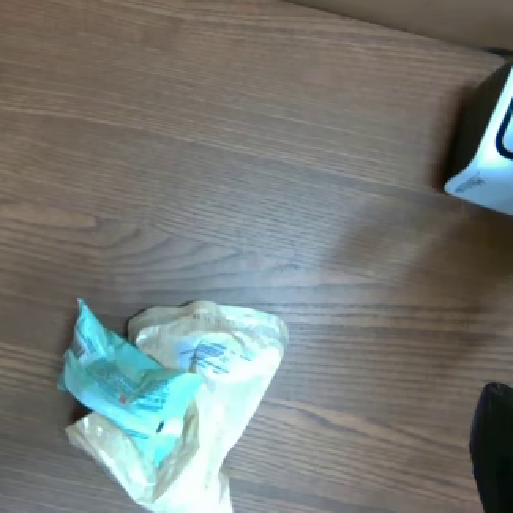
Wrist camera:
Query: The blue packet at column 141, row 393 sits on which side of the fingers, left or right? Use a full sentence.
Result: Relative to my fingers, the blue packet at column 141, row 393 is on my left.
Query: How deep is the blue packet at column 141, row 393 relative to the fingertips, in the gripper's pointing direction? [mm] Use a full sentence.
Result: Moving straight along its axis, the tool tip reaches the level of the blue packet at column 141, row 393 after 210 millimeters.
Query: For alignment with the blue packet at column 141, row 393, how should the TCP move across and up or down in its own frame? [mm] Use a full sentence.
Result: To line the gripper up with the blue packet at column 141, row 393 in its own frame, it should move 39 millimeters left and 197 millimeters down.
